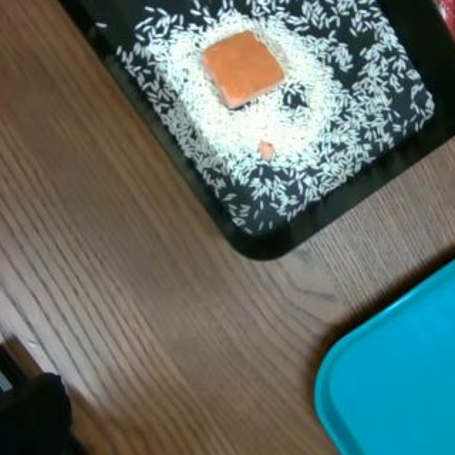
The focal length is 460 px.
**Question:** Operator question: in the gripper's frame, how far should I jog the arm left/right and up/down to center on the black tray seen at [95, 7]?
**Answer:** Left: 119 millimeters, up: 74 millimeters.

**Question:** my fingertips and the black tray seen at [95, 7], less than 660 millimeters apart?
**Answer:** Yep.

